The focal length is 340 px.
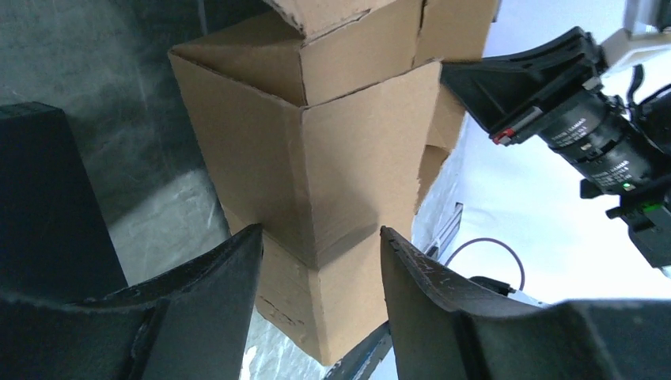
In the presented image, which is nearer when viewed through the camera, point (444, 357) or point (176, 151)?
point (444, 357)

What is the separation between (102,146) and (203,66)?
0.06 meters

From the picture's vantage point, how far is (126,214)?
0.15 meters

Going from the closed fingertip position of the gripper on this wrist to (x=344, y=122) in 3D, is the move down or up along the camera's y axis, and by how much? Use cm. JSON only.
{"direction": "up", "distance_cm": 3.9}

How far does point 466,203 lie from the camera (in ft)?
2.63

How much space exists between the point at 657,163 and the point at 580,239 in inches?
18.19

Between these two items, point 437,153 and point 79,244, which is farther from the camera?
point 437,153

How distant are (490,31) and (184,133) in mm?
671

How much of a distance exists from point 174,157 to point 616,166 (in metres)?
0.35

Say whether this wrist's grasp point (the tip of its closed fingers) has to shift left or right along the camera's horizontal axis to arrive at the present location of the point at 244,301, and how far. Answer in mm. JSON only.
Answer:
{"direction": "left", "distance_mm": 25}

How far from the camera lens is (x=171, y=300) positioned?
0.07 meters

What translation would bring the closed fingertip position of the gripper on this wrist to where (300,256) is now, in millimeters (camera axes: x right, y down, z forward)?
(-8, 9, -9)

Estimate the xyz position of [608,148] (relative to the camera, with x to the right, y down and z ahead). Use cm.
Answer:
(24.1, -3.8, 29.7)

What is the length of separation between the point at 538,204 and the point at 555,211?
33mm

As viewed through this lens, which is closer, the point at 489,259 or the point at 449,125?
the point at 449,125

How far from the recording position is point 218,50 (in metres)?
0.12

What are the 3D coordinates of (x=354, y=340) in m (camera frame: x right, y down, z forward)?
(0.011, 0.084, 0.194)

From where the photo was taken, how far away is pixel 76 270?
0.12 m

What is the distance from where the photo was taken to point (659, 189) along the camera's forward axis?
29.7cm

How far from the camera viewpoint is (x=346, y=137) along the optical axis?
11.0 centimetres

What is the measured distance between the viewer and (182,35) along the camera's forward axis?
15.5 cm

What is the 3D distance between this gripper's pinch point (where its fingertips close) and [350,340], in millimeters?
79

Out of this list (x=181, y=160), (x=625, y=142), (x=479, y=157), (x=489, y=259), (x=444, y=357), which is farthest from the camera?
(x=489, y=259)

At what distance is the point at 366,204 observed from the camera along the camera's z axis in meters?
0.14

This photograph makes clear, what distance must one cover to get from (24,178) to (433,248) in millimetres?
644

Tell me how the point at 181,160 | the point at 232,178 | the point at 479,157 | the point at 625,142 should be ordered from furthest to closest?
the point at 479,157
the point at 625,142
the point at 181,160
the point at 232,178

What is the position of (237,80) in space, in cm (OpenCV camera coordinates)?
(-3.3, -3.8, 11.7)
